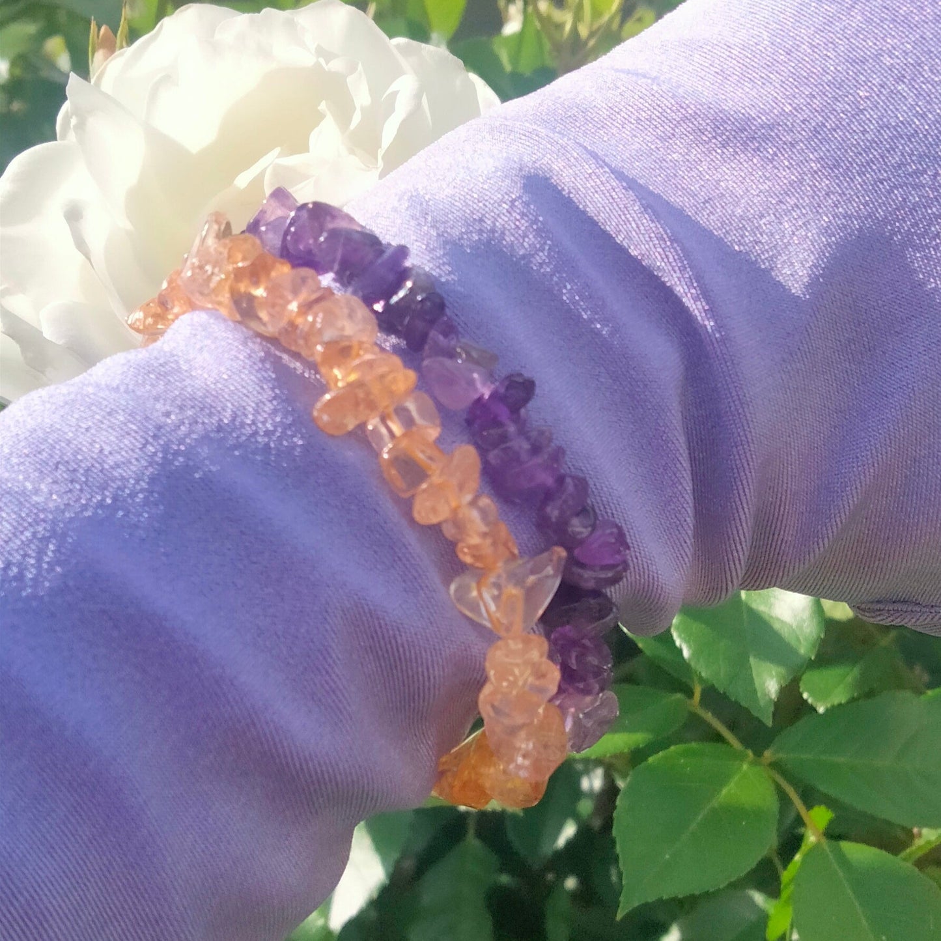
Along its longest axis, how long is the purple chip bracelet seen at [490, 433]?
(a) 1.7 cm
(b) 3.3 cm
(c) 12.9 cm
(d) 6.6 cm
(d) 6.6 cm
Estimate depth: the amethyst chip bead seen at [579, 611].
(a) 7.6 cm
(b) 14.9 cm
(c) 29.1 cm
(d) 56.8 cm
(b) 14.9 cm
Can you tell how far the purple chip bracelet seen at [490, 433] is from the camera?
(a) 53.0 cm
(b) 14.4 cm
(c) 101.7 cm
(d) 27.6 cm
(b) 14.4 cm
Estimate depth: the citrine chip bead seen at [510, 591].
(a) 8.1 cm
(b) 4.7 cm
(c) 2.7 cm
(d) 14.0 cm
(d) 14.0 cm
